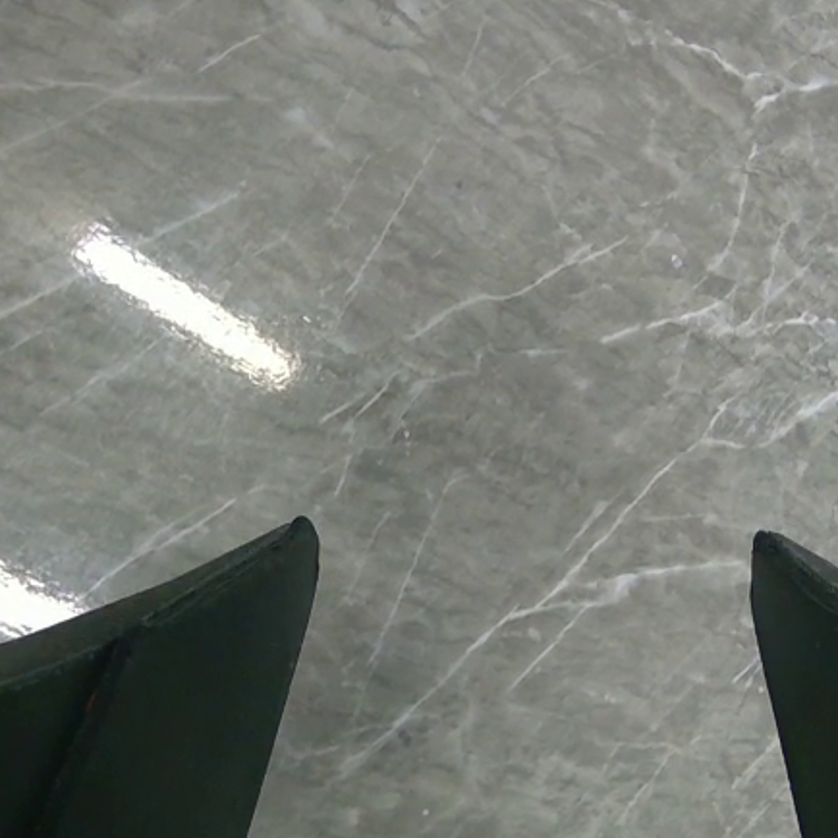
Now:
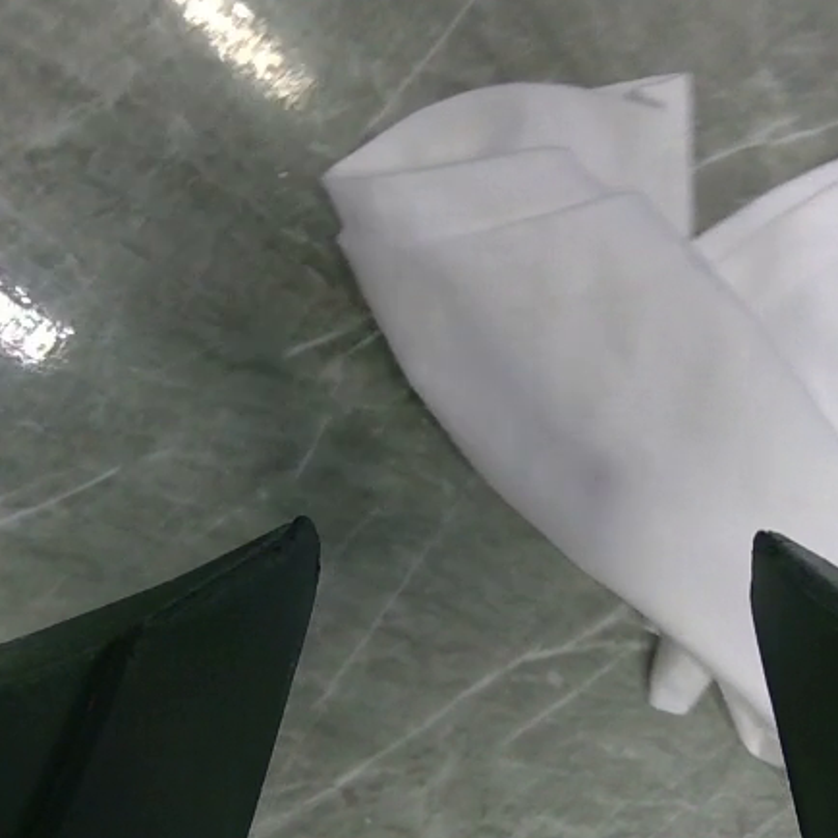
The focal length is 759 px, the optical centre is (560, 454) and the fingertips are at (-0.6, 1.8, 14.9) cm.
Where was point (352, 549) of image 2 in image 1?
[377, 541]
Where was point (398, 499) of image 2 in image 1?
[400, 505]
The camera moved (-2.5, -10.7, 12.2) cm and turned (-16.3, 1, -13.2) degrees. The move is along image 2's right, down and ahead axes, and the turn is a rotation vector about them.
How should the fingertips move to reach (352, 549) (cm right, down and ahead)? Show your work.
Same point in image 1: (377, 541)
Lens distortion: small
With the camera's turn undone = (377, 541) rotated by (16.3, -1, 13.2) degrees = (370, 278)
Shift in y = 278 - 549 = -271 px
Pixels from centre = 278 - 454 = -176 px
Depth = (focal length * move down - pixels from centre * move ahead) / shift = (759 * (-10.7) - (-176) * 12.2) / (-271) = (-8121.3 - (-2147.2)) / (-271) = -5974.1 / (-271) = 22.0 cm
Right of the camera = (x - centre x) * depth / focal length = (352 - 560) * 22.0 / 759 = -6.0 cm
Down from the camera = (y - centre y) * depth / focal length = (549 - 454) * 22.0 / 759 = 2.8 cm
Offset = (right, down, depth) - fingertips = (-6.0, 2.8, 22.0) - (-0.6, 1.8, 14.9) = (-5.4, 1.0, 7.1) cm
If I closed now, would that point be between the fingertips? no
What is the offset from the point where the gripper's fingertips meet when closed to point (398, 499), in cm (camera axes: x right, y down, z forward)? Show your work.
Same point in image 1: (400, 505)
Lens distortion: small
With the camera's turn undone = (400, 505) rotated by (16.3, -1, 13.2) degrees = (399, 247)
Shift in y = 247 - 499 = -252 px
Pixels from centre = 247 - 454 = -207 px
Depth = (focal length * move down - pixels from centre * move ahead) / shift = (759 * (-10.7) - (-207) * 12.2) / (-252) = (-8121.3 - (-2525.4)) / (-252) = -5595.9 / (-252) = 22.2 cm
Right of the camera = (x - centre x) * depth / focal length = (398 - 560) * 22.2 / 759 = -4.7 cm
Down from the camera = (y - centre y) * depth / focal length = (499 - 454) * 22.2 / 759 = 1.3 cm
Offset = (right, down, depth) - fingertips = (-4.7, 1.3, 22.2) - (-0.6, 1.8, 14.9) = (-4.1, -0.5, 7.3) cm
If I closed now, would that point be between the fingertips? no
